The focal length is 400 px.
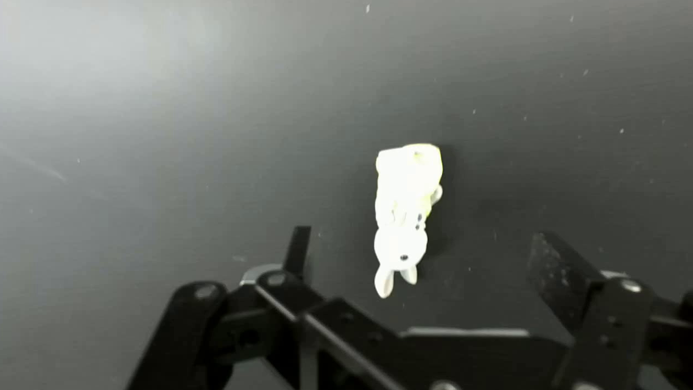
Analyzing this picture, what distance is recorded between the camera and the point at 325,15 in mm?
239

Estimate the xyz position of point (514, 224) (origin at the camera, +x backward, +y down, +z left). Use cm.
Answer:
(-26.1, 1.9, -10.9)

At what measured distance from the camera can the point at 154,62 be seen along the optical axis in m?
0.266

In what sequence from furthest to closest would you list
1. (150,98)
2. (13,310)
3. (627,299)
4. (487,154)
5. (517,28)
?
(13,310) > (150,98) > (487,154) > (517,28) > (627,299)

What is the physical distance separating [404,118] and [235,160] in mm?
119

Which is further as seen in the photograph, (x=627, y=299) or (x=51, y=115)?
(x=51, y=115)

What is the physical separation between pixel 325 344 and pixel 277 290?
0.089 feet

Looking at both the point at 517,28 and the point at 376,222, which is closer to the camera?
the point at 517,28

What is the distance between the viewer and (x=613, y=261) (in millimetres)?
259

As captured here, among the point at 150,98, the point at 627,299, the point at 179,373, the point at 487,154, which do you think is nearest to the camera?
the point at 179,373

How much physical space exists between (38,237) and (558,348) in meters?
0.386

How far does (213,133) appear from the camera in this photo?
0.276 meters

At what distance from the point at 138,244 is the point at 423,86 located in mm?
246

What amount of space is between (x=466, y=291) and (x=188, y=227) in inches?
8.25

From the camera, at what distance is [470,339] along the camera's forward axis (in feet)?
0.310

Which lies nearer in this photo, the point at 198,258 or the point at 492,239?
the point at 492,239

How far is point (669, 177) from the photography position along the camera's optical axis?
0.779 feet

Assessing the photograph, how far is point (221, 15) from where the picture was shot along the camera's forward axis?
24.9cm

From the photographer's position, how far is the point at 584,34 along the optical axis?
22.0cm

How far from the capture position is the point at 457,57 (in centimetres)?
23.5

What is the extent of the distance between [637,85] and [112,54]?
1.057ft

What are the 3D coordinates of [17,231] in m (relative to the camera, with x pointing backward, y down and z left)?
(-0.335, 0.030, 0.272)

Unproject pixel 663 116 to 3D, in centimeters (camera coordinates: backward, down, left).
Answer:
(-22.7, -4.4, -17.9)
